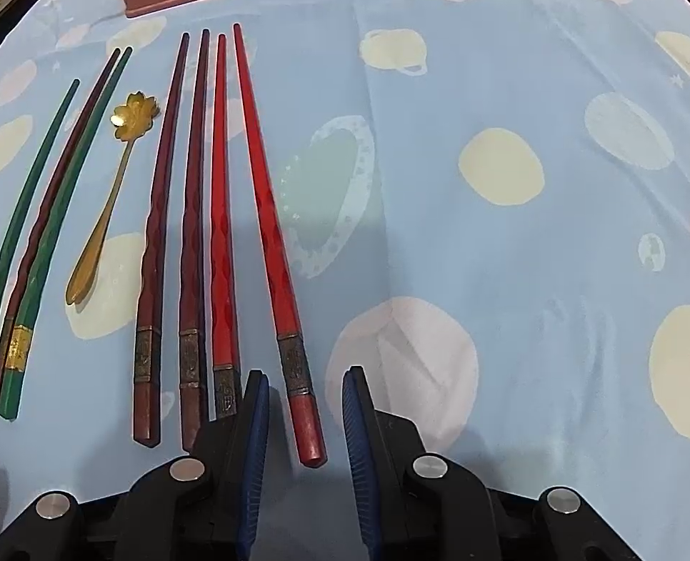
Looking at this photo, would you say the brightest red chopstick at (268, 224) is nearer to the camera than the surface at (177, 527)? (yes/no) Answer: no
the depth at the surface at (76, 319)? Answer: 0.151 m
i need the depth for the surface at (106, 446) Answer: 0.126 m
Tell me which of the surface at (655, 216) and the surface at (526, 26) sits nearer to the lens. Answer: the surface at (655, 216)
